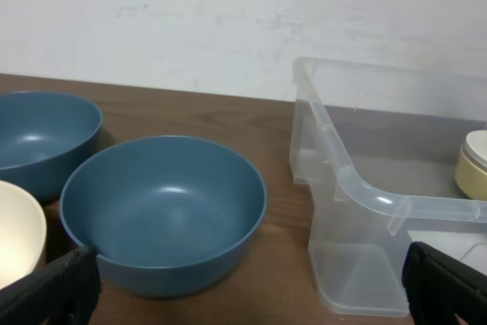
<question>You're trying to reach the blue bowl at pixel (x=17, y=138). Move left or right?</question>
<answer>Left</answer>
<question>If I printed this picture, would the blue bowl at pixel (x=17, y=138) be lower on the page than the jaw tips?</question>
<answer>No</answer>
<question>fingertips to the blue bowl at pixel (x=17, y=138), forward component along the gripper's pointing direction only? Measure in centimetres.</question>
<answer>~28.8 centimetres</answer>
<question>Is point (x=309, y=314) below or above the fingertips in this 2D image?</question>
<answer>Below</answer>
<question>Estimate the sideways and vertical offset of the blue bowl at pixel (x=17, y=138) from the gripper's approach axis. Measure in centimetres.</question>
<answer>28.5 centimetres to the left, 9.0 centimetres down</answer>
